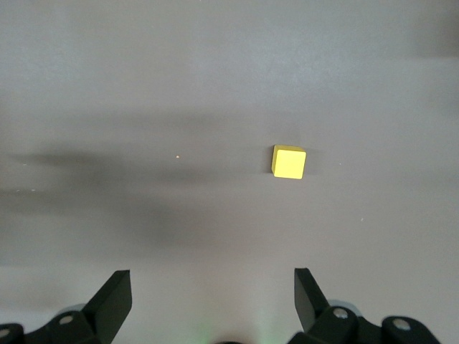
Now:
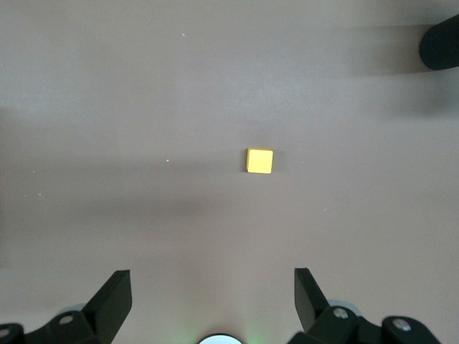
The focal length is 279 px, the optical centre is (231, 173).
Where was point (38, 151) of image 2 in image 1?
[27, 141]
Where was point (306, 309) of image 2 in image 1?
on the gripper
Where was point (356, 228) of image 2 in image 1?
[396, 242]
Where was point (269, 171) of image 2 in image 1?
[299, 177]
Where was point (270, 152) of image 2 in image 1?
[303, 153]
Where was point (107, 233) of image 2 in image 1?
[110, 234]
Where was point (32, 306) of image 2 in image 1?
[34, 304]
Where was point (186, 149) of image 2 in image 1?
[199, 144]
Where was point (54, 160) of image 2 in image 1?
[46, 152]
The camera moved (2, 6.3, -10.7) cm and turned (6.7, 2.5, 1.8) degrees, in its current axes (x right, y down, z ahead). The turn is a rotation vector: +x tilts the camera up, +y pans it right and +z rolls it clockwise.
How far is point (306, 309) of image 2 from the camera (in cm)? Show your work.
In image 1: it moves with the camera, so can't triangulate
Depth by eye ≈ 12.5 cm
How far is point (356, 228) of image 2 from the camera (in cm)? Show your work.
In image 1: (396, 242)
Lens distortion: small
Corrected for the turn = (396, 242) rotated by (-6.7, -2.5, -1.8) degrees = (388, 270)
Disparity in y = 270 − 228 = 42 px
Pixels from centre = 270 − 173 = 97 px
Depth = (focal length × move down − pixels from centre × move ahead) ÷ disparity = (279 × 6.3 − 97 × (-10.7)) ÷ 42 = (1757.7 − (-1037.9)) ÷ 42 = 2795.6 ÷ 42 = 66.6 cm
